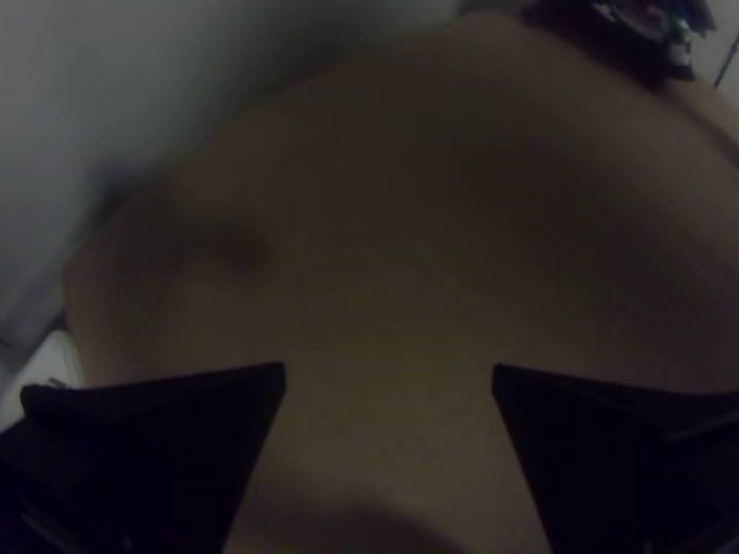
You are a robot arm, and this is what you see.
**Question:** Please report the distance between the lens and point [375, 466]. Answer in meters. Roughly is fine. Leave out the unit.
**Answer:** 0.24

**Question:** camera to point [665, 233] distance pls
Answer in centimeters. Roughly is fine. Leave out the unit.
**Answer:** 29

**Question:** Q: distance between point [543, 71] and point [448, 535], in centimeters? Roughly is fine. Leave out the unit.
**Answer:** 59

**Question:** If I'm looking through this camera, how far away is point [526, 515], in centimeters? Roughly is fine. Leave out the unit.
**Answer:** 21

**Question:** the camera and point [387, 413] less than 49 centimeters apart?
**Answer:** Yes.

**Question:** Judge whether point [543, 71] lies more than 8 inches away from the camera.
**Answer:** Yes.

